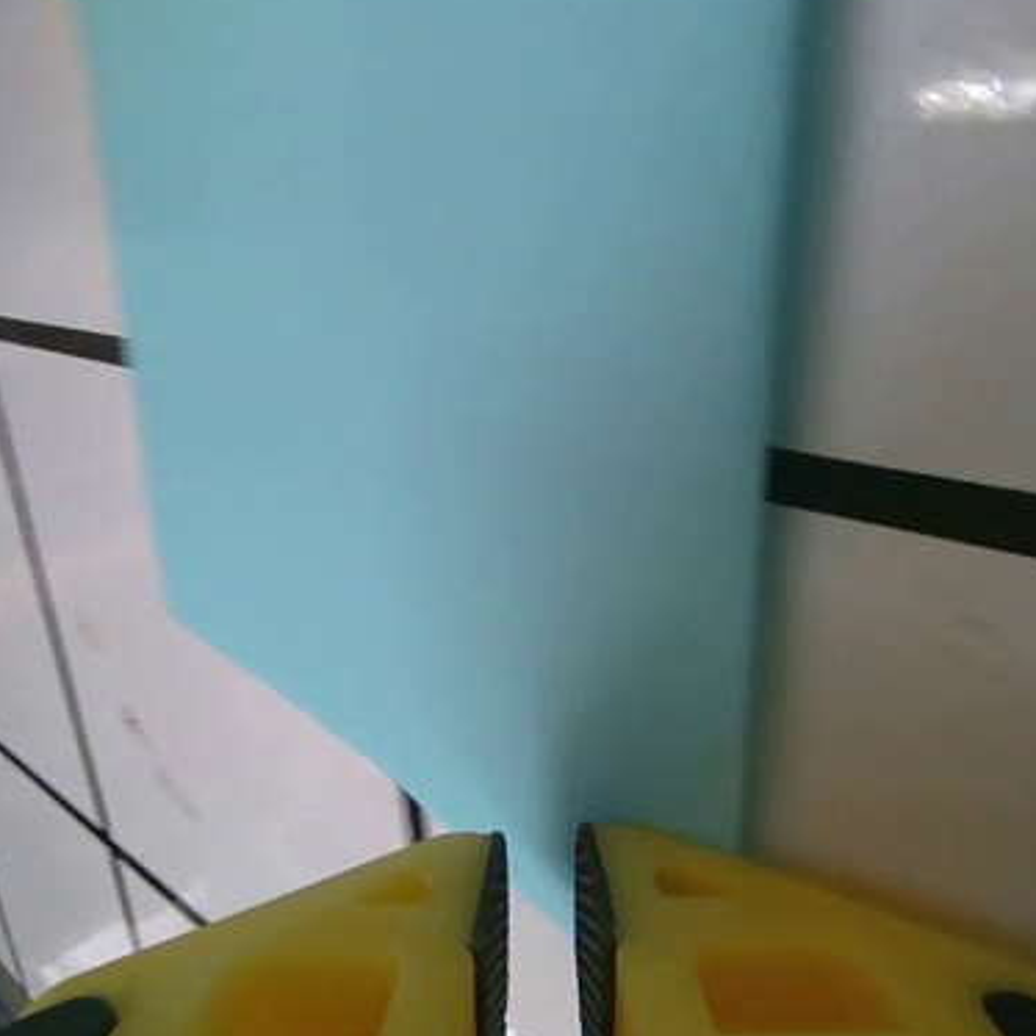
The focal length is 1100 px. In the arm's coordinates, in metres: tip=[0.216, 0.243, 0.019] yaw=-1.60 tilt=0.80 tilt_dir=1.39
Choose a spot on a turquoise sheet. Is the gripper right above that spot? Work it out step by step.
Turquoise sheet: at (444, 65)
Going straight down, the gripper lands at: (611, 836)
Offset right in the image ≈ -0.016 m
Offset up in the image ≈ 0.066 m
Image right, in the arm's axes = (cos(yaw), sin(yaw)) = (cos(-1.60), sin(-1.60)) = (-0.029, -1.000)
Image up, in the arm's axes = (-sin(yaw), cos(yaw)) = (1.000, -0.029)
Move = offset right * image right + offset up * image up = -0.016 * (-0.029, -1.000) + 0.066 * (1.000, -0.029) = (0.066, 0.014) m
Target = tip + move = (0.216, 0.243) + (0.066, 0.014) = (0.282, 0.257) m
Length of the move = sqrt(0.066^2 + 0.014^2) = 0.067 m
Lined up (within 0.02 m)? 0.067 >= 0.02, so no
